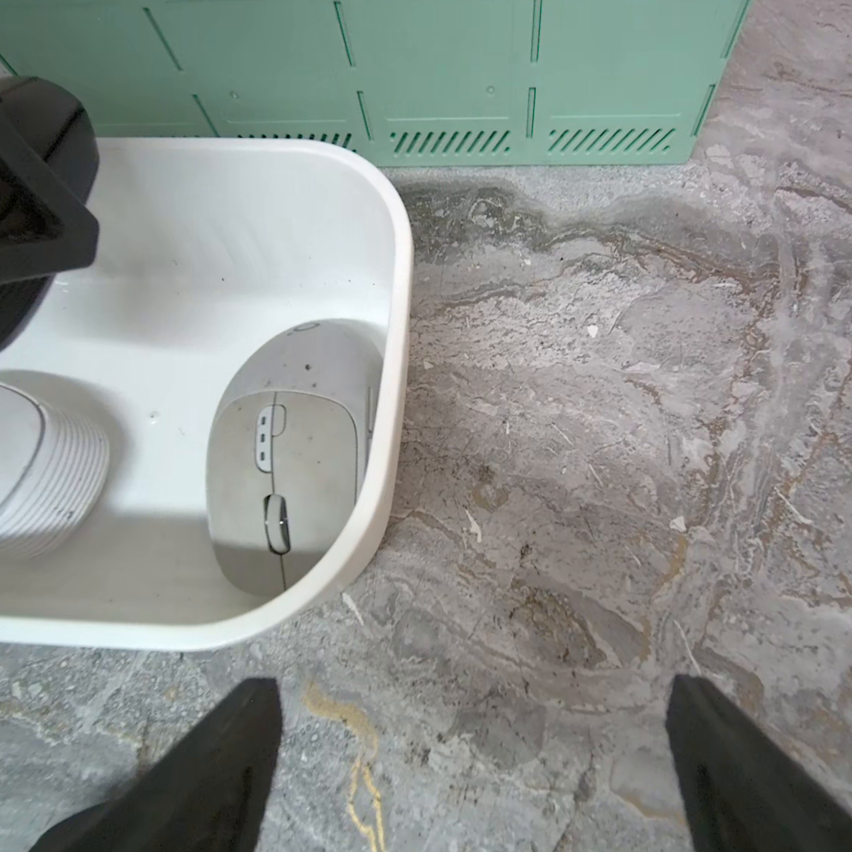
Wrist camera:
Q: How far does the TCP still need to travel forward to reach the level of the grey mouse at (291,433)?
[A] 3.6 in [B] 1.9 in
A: [A]
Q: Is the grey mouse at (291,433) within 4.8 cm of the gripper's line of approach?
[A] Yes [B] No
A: [B]
